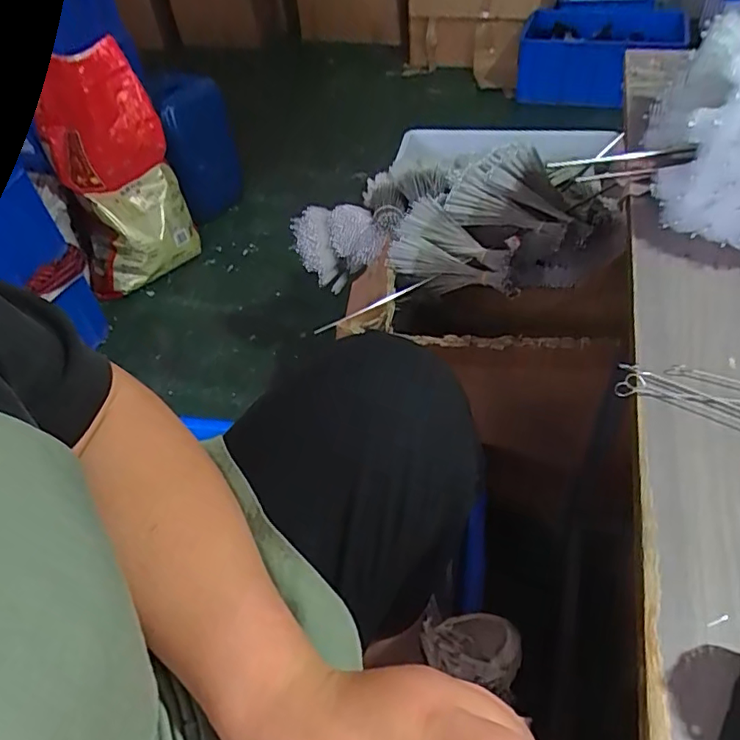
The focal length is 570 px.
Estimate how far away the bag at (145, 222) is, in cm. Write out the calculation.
Edge pixels: (90, 274), (199, 234)
Physical span ≈ 31.1 cm
Span in pixels = √((199 - 90)² + (274 - 234)²) = 116 px
Distance from the camera = focal length · physical span / span in pixels = 570 · 31.1 / 116 = 152.8 cm
